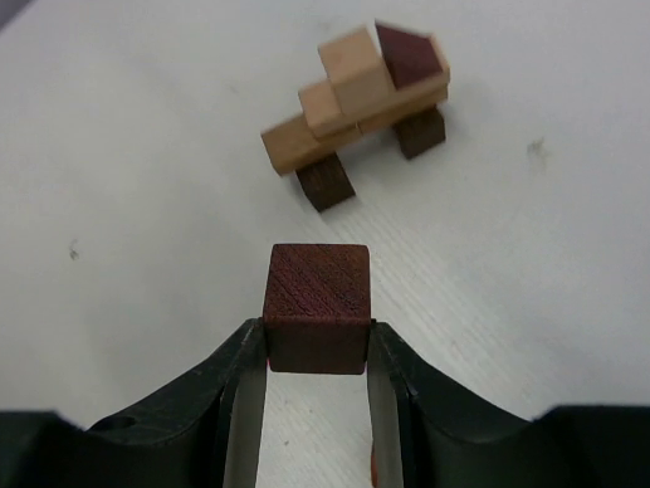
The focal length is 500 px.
Which is at a greater distance from the camera, the point at [128, 137] or the point at [493, 98]? Answer: The point at [128, 137] lies farther out.
Going by depth from the camera, is the point at [74, 239] the nearer one relative to the point at [99, 416]? True or false? Answer: False.
Guess how far the point at [77, 122] is from the lens. Give it in inches. Answer: Roughly 17.5 inches from the viewpoint.
Need depth of the point at [414, 215] from the camera. Give it in inches. Answer: I'd say 13.1 inches.
